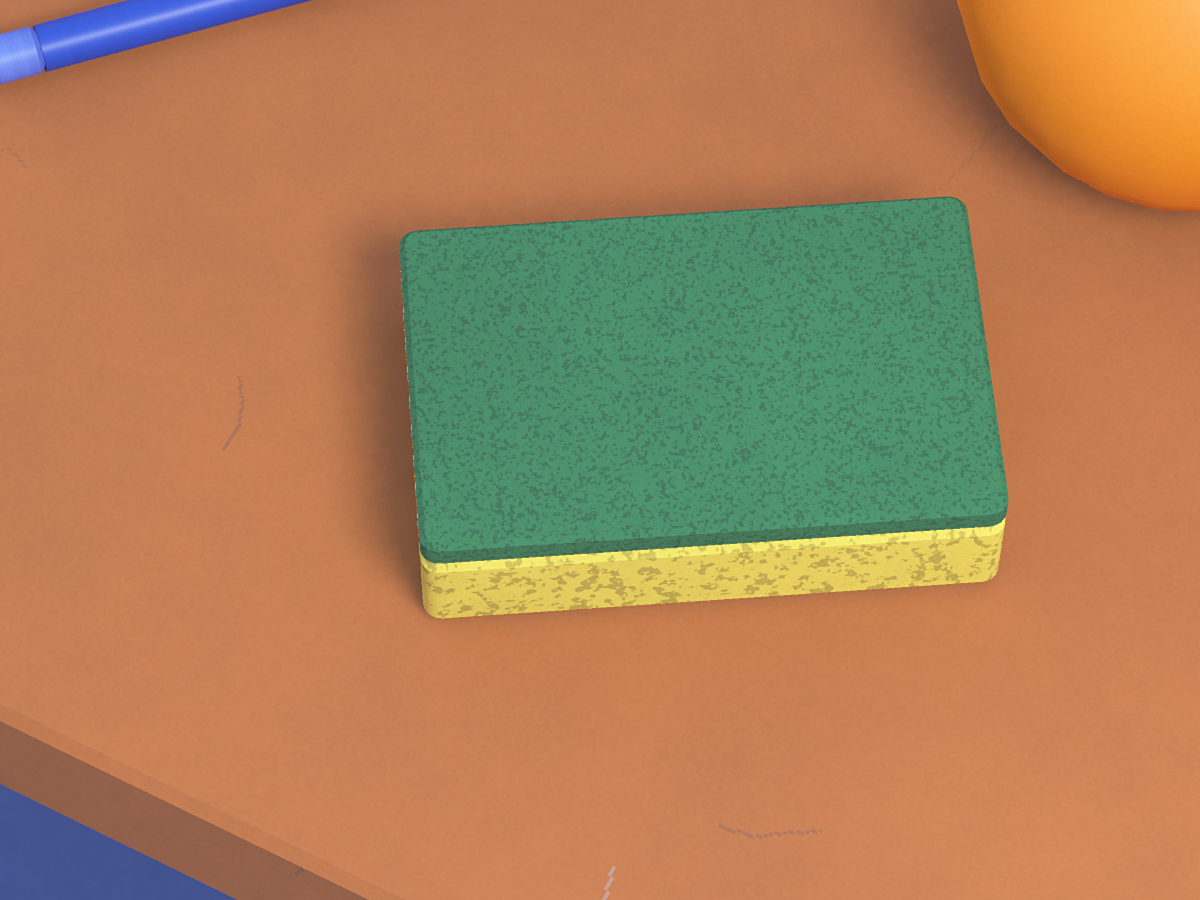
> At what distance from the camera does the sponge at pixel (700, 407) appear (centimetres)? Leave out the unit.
77.7
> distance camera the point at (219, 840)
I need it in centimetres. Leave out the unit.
77.2
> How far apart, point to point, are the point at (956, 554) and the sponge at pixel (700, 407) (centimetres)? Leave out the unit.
4.9
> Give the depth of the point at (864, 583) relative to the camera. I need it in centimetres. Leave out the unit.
78.4
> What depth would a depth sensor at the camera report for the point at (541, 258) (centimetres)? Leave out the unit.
79.2
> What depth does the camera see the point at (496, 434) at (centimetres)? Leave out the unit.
77.4
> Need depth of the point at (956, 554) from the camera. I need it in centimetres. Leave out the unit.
77.8
